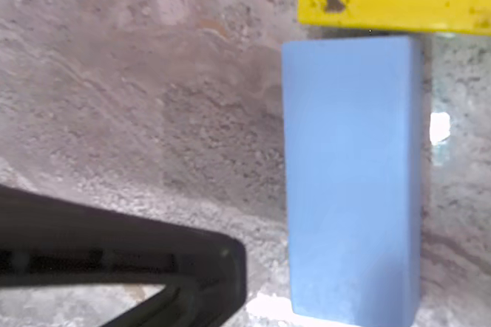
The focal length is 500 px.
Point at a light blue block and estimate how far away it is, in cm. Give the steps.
Pixel: (355, 124)
Edge pixels: (352, 38), (360, 325)
Apparent size = √((360 − 352)² + (325 − 38)²) = 287 px
Real size ≈ 5.9 cm
Distance = focal length × real size / apparent size = 500 × 5.9 / 287 = 10.3 cm
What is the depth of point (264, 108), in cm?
13.0
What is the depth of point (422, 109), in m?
0.115
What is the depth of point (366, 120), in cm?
10.5
